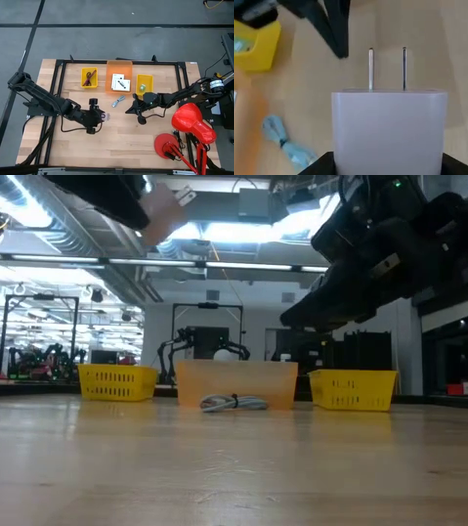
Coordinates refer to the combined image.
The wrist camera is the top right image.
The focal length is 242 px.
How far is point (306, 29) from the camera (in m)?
0.402
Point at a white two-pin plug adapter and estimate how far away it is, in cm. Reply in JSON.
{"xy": [389, 149], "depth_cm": 8.8}
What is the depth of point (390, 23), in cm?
35.9
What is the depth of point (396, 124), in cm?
8.6
